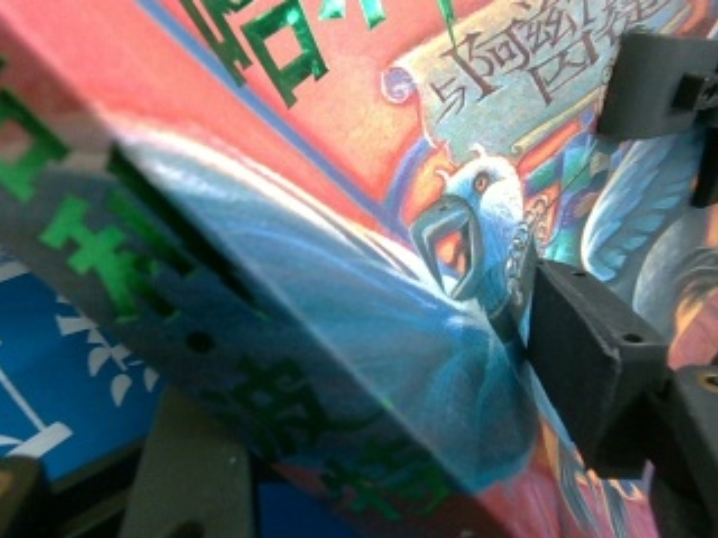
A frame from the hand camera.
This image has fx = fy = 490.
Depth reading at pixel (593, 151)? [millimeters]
117 mm
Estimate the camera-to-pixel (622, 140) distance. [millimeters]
119 mm
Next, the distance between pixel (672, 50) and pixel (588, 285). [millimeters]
70 mm
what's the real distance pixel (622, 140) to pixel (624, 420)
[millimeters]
80 mm
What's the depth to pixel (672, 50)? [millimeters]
110 mm
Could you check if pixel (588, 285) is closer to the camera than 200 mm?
yes
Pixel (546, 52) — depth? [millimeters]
103 mm
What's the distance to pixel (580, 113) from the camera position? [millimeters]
109 mm
